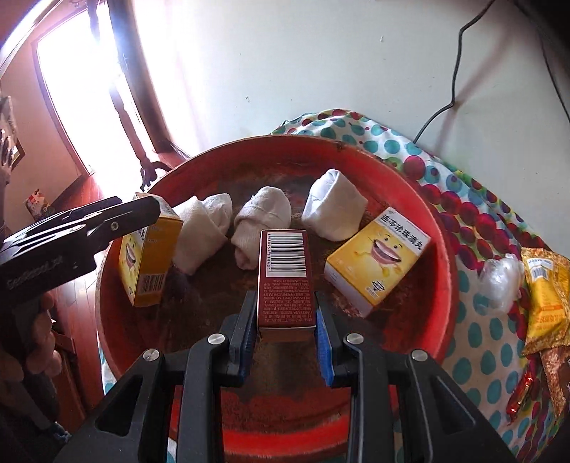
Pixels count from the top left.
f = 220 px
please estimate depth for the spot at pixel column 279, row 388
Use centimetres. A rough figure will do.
I'd say 13 centimeters.
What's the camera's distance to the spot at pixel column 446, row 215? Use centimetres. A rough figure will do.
21 centimeters or so.
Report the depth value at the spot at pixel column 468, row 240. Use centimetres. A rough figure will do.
Looks like 19 centimeters.
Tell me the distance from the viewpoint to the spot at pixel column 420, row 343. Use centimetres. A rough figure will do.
It's roughly 13 centimeters from the lens.
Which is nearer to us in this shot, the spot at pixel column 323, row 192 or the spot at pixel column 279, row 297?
It's the spot at pixel column 279, row 297.
